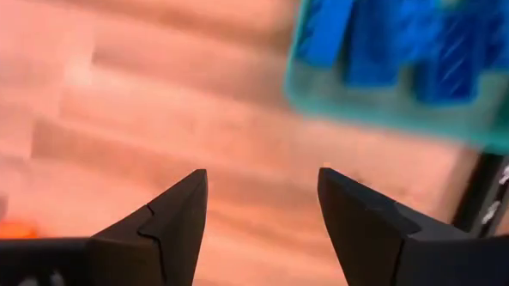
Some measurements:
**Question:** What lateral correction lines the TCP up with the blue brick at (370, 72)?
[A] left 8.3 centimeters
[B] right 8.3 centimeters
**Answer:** [B]

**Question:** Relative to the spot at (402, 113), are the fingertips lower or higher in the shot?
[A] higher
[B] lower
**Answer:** [B]

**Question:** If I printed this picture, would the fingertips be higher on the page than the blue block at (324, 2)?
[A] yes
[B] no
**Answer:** [B]

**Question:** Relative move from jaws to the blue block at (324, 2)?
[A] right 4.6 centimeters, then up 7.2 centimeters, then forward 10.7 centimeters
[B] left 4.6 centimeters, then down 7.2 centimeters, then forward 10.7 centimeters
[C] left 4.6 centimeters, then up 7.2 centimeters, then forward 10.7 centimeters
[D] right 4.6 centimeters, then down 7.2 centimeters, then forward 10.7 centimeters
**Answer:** [A]

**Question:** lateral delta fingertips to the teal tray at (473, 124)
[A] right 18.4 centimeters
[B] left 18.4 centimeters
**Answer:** [A]

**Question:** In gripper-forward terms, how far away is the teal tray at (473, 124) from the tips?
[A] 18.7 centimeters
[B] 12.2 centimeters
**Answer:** [B]

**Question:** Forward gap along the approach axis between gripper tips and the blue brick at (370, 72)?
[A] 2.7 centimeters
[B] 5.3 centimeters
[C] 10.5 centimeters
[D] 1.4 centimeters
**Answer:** [C]

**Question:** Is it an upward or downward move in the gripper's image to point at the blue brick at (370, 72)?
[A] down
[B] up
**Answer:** [B]

